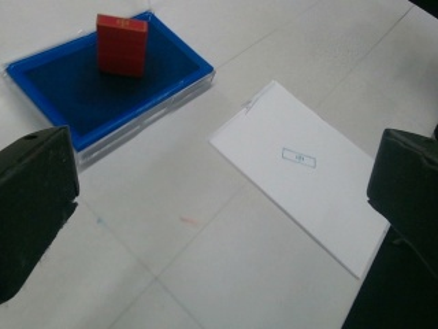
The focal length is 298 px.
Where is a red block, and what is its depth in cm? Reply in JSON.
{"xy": [122, 45], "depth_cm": 20.4}
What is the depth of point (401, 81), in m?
0.349
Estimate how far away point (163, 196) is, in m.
0.203
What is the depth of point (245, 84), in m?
0.278
